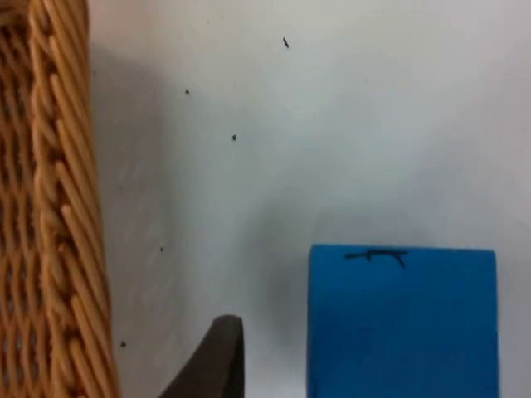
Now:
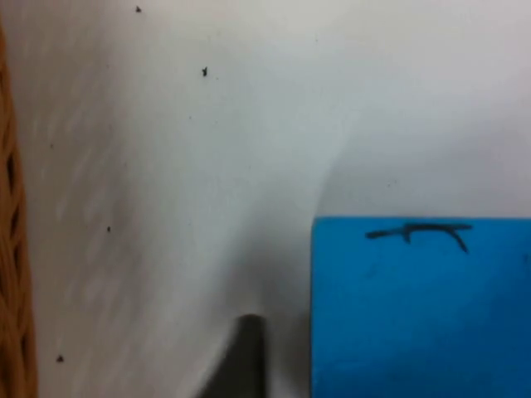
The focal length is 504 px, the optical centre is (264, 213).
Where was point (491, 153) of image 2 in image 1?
[438, 201]
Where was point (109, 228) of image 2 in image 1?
[162, 248]
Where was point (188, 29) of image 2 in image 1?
[223, 106]
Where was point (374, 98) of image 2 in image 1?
[355, 159]
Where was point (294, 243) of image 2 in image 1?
[297, 262]
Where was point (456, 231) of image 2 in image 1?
[399, 256]
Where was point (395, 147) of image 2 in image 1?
[370, 194]
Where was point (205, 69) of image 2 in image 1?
[234, 135]
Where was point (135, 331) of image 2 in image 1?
[180, 324]
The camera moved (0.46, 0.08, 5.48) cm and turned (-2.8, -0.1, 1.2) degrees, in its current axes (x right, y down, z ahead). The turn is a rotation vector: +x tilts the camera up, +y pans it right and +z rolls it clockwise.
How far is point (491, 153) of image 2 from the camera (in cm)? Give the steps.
Match in image 1: (438, 201)
Lens distortion: small
Without the rotation = (438, 201) rotated by (2.8, 0.1, -1.2) degrees = (439, 173)
Shift in x = 439 - 491 = -52 px
Pixels from centre = 439 - 264 = 175 px
Depth = (focal length * move right - pixels from centre * move ahead) / shift = (504 * 0.46 - 175 * 5.48) / (-52) = (231.84 - 959) / (-52) = -727.16 / (-52) = 14.0 cm
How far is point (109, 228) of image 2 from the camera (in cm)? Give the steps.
Match in image 1: (162, 248)
Lens distortion: small
Without the rotation = (162, 248) rotated by (2.8, 0.1, -1.2) degrees = (164, 225)
Shift in x = 164 - 109 = 55 px
Pixels from centre = 164 - 264 = -100 px
Depth = (focal length * move right - pixels from centre * move ahead) / shift = (504 * 0.46 - (-100) * 5.48) / 55 = (231.84 - (-548)) / 55 = 779.84 / 55 = 14.2 cm
